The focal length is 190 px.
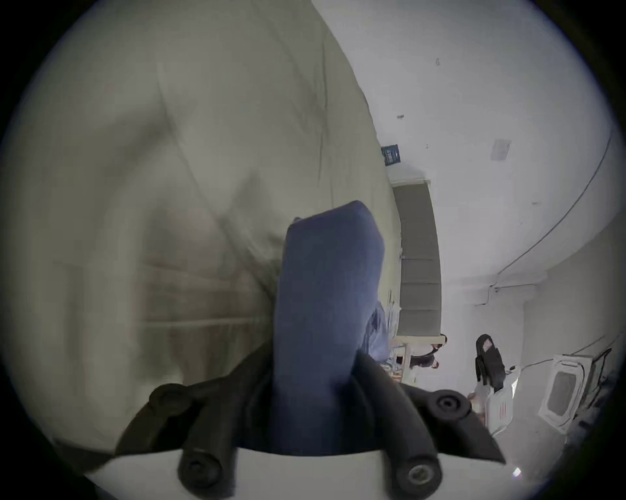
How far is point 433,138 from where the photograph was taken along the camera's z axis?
3.025ft

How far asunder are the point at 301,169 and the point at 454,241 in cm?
257.9

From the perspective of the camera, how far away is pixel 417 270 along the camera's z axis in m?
1.051

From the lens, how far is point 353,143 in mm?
455

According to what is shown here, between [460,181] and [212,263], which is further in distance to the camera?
[460,181]

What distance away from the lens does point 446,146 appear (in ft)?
3.084

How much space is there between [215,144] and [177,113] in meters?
0.040

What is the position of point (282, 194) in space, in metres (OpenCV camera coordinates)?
(-0.032, -0.058, 0.184)

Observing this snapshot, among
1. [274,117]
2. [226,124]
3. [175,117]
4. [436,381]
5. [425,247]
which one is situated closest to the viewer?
[175,117]

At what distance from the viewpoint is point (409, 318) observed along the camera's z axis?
0.974 m

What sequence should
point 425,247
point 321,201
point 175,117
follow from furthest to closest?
point 425,247
point 321,201
point 175,117

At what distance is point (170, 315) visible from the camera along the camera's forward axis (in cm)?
8.6

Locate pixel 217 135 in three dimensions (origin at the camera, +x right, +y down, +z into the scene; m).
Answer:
(-0.075, -0.091, 0.114)

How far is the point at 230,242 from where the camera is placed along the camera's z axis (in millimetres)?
128

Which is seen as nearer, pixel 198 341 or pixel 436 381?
pixel 198 341

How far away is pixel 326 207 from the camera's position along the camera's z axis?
27.1 cm

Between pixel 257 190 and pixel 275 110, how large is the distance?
0.113m

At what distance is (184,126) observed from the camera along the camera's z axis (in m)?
0.089

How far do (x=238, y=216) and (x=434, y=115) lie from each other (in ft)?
4.247

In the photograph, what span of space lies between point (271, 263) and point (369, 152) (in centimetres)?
70.6

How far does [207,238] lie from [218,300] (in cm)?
4.5

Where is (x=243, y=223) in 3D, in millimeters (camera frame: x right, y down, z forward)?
(-56, -22, 140)

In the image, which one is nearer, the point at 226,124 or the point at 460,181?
the point at 226,124
